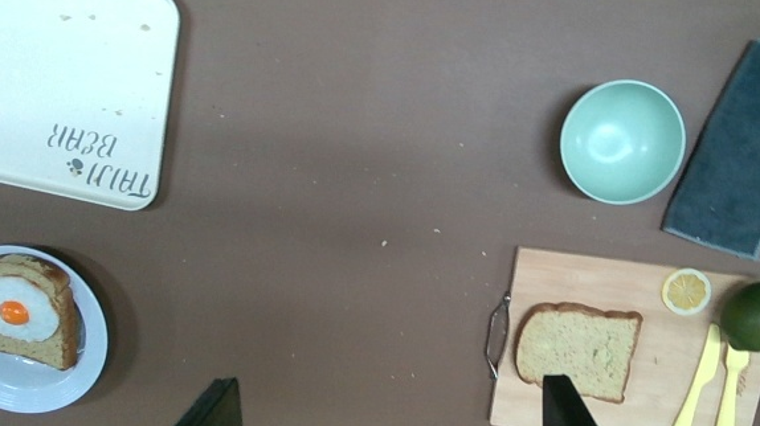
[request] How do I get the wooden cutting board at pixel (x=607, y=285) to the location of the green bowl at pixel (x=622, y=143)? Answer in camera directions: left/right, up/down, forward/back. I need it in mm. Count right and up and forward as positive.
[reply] (9, 168, -28)
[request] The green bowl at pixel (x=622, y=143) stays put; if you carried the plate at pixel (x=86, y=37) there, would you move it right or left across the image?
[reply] right
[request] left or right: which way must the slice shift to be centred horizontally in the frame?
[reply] left
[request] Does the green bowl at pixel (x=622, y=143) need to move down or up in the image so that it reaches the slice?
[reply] down
